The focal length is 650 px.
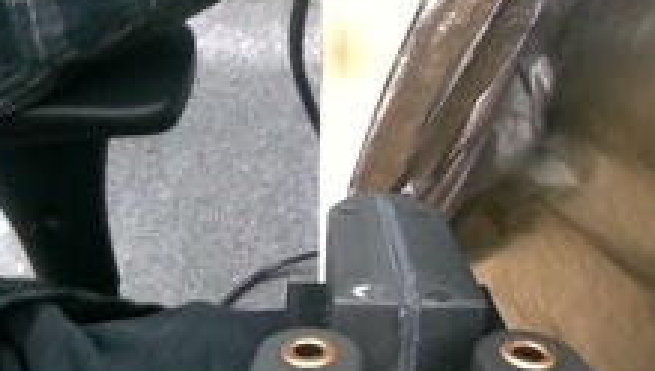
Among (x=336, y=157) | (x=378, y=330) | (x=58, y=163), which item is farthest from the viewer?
(x=58, y=163)

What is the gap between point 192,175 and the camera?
4.006ft

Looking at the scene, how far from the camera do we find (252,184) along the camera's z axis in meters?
1.197

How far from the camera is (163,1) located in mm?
289

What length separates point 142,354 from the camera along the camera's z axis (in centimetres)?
33.2

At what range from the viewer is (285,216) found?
1.147 m

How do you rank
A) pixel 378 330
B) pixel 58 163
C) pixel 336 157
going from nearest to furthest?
pixel 378 330 < pixel 336 157 < pixel 58 163

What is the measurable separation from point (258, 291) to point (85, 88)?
76.4 centimetres

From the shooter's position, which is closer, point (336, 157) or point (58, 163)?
point (336, 157)

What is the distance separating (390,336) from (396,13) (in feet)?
0.952

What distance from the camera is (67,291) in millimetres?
368

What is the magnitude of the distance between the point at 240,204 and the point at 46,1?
892 mm

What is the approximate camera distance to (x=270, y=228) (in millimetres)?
1135

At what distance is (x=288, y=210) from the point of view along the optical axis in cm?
115.6

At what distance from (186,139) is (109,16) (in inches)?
39.52

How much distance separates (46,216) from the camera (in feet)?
1.344

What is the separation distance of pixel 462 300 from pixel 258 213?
3.532 ft

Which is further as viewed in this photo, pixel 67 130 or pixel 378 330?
pixel 67 130

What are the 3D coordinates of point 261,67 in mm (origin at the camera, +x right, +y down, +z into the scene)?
(-141, -251, 1388)

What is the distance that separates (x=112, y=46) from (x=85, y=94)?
3.1 cm

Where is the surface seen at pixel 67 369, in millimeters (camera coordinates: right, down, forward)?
(-131, 93, 321)

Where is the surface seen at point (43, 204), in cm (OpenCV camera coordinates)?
(-17.8, 1.2, 40.1)
